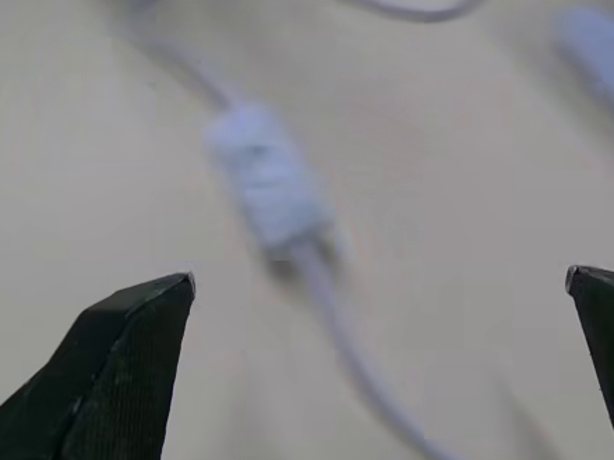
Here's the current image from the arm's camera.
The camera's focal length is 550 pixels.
* **distant one of the surface at (249, 186), the surface at (222, 110):** The surface at (222, 110).
* **the switch at pixel (264, 181) distance from viewpoint:** 19 cm.
* **nearest to cam (the surface at (183, 56)|the surface at (264, 403)):** The surface at (264, 403).
* **sensor-to-surface at (498, 407) distance:** 16 cm.
* **estimated depth of the surface at (318, 417):** 16 cm.
* **the surface at (369, 421) depth:** 16 cm.
* **range the switch at pixel (264, 181) to the surface at (222, 110):** 6 cm.
